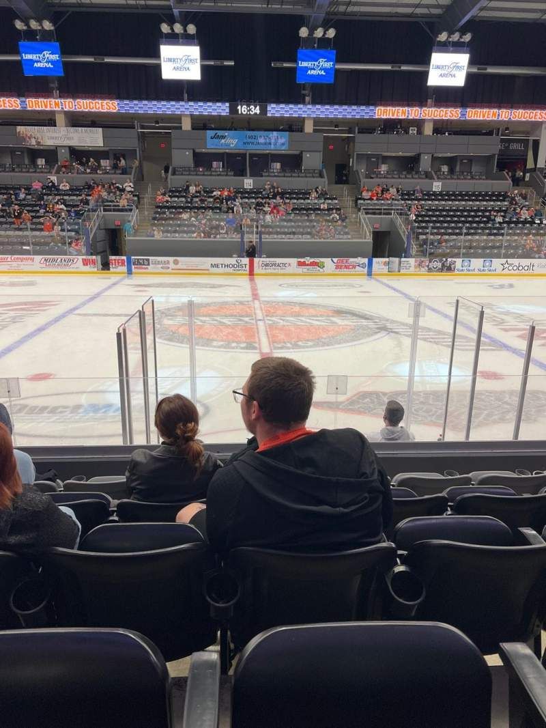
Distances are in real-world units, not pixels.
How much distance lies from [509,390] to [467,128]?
112ft

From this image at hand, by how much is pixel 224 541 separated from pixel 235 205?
23987 millimetres

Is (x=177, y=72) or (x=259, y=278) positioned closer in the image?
(x=259, y=278)

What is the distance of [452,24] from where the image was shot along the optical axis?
2608 cm

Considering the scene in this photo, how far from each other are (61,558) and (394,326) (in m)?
9.90

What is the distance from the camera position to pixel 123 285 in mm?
16391

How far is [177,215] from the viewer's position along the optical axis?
2172 cm

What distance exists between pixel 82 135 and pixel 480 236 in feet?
73.6

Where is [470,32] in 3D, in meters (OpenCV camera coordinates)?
(11.20, -18.79, 28.86)

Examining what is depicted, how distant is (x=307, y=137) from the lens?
29.5 metres

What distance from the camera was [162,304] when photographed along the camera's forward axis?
12094mm

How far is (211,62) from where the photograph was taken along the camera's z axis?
28.4 metres

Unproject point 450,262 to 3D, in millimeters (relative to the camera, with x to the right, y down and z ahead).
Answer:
(6867, -3915, 19656)

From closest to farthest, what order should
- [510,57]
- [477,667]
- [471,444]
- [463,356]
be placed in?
[477,667]
[471,444]
[463,356]
[510,57]

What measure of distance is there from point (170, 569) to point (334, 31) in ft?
97.8

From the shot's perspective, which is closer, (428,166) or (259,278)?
(259,278)

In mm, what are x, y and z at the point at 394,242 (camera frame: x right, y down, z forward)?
(5558, -5558, 23219)

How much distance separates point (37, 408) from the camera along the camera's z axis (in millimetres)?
4254

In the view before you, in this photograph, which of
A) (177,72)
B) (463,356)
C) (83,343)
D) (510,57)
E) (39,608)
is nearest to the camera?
(39,608)

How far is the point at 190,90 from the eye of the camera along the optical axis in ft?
97.7

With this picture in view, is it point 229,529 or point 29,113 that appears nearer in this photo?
point 229,529

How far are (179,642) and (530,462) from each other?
3.26 m

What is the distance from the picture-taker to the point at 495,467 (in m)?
3.93
